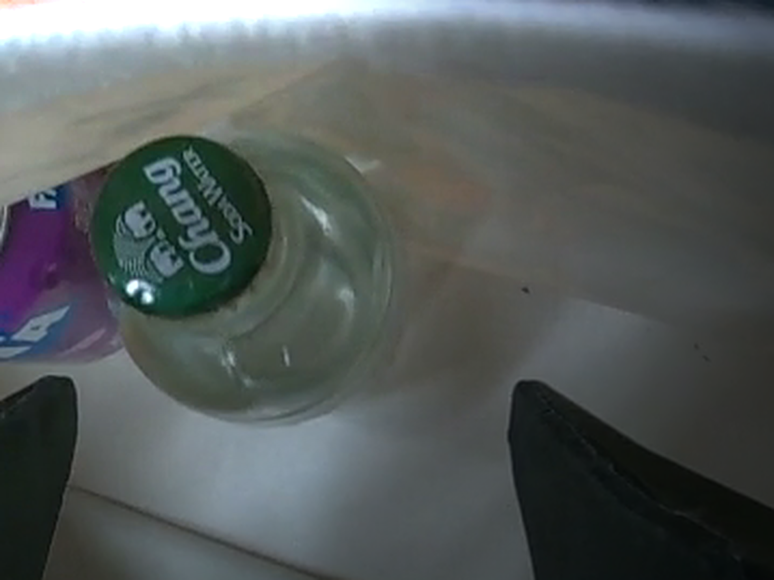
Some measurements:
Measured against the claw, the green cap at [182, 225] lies left.
